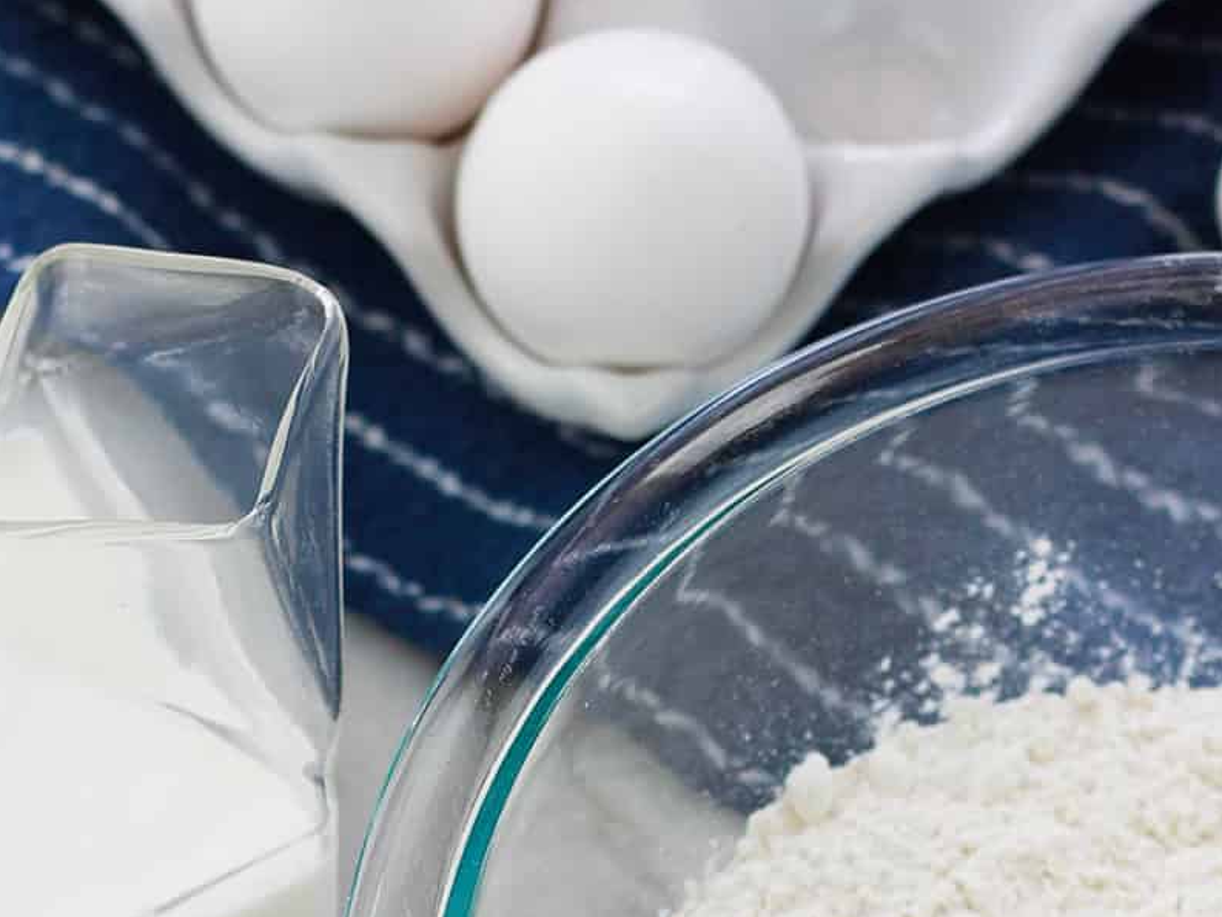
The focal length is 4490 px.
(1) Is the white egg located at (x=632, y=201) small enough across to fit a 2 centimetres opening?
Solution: no
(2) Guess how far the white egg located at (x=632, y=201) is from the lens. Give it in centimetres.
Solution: 52.8
